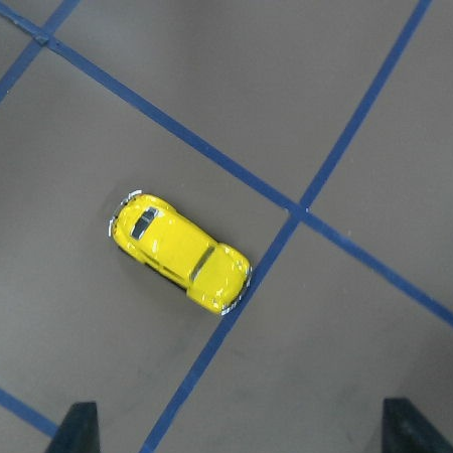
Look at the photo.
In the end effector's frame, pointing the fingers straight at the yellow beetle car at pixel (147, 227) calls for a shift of 51 millimeters to the left and 49 millimeters up.
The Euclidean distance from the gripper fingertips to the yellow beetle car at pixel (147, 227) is 187 millimeters.
